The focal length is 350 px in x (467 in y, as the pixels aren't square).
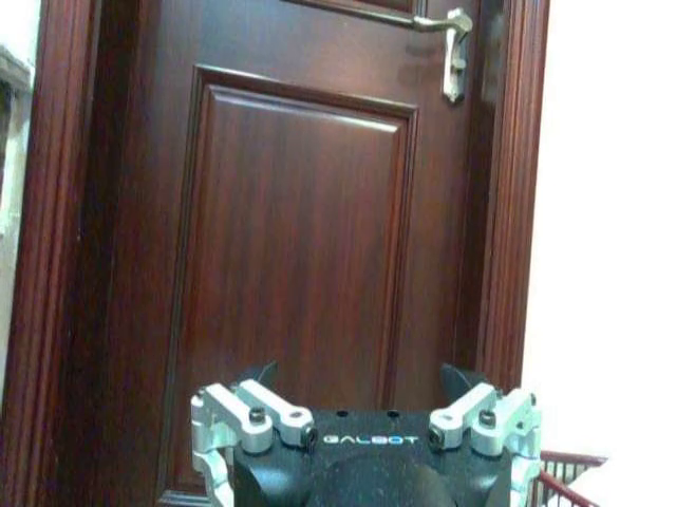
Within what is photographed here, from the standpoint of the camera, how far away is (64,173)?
1.701ft

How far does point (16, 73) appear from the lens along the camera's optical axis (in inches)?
19.15

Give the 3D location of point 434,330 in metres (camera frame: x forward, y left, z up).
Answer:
(0.694, -0.182, -0.110)

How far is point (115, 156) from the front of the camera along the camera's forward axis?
608 millimetres

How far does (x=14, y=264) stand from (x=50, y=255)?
0.06 metres

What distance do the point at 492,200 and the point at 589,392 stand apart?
0.31 meters

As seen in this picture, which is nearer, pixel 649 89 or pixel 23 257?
pixel 23 257

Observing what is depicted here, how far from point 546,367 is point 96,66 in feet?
2.79

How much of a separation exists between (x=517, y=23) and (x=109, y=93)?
2.349 feet

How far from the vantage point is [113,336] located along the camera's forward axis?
62.3 cm

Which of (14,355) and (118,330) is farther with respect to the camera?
(118,330)

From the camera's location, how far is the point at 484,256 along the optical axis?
612 mm

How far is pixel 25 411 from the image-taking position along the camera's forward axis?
1.642ft

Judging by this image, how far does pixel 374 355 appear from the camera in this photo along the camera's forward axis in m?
0.68

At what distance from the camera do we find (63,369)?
0.53m

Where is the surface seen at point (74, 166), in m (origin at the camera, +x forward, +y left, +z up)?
(0.524, 0.417, 0.105)

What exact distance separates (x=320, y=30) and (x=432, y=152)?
29.0 centimetres

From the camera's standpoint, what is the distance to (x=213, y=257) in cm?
65.1

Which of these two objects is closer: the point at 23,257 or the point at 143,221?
the point at 23,257

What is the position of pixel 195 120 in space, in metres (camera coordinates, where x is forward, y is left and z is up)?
(0.650, 0.283, 0.195)

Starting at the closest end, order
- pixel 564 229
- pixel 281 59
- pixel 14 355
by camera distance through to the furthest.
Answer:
1. pixel 14 355
2. pixel 564 229
3. pixel 281 59

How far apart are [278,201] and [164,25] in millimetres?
328

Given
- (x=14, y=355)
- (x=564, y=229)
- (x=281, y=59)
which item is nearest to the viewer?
(x=14, y=355)
